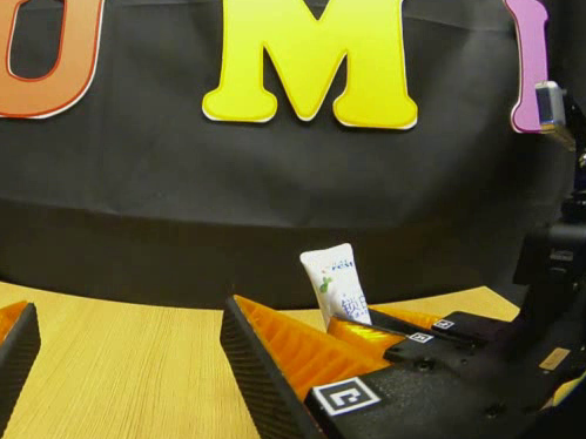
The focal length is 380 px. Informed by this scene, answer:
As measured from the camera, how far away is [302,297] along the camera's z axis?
24.31 inches

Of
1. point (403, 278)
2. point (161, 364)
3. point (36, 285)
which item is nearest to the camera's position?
point (161, 364)

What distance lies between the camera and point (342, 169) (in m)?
0.582

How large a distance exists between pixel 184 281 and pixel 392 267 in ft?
1.148

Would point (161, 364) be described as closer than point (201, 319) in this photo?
Yes

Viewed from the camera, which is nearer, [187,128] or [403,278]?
[187,128]

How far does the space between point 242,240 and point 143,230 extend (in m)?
0.148

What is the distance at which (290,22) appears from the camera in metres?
0.505

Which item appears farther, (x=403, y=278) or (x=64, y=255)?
(x=403, y=278)

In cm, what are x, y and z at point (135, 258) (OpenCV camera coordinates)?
(-23.1, 7.3, 53.1)

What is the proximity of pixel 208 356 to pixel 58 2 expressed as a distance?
2.120 ft

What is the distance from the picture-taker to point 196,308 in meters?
0.579

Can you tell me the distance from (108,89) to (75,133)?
0.090m

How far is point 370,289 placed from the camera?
64.7 centimetres

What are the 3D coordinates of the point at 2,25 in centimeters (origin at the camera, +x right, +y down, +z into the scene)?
(-43.9, -35.1, 38.5)

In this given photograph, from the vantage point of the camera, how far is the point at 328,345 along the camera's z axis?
12.1 cm

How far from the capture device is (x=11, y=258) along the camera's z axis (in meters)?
0.481

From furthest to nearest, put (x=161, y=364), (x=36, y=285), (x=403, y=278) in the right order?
1. (x=403, y=278)
2. (x=36, y=285)
3. (x=161, y=364)

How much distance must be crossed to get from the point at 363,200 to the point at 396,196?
0.060 meters

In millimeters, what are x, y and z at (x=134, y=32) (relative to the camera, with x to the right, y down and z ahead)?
(-219, -317, 456)

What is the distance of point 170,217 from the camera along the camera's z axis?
0.528 meters

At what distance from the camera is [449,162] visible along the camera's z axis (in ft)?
1.996

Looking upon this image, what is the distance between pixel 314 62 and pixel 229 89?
0.465 feet
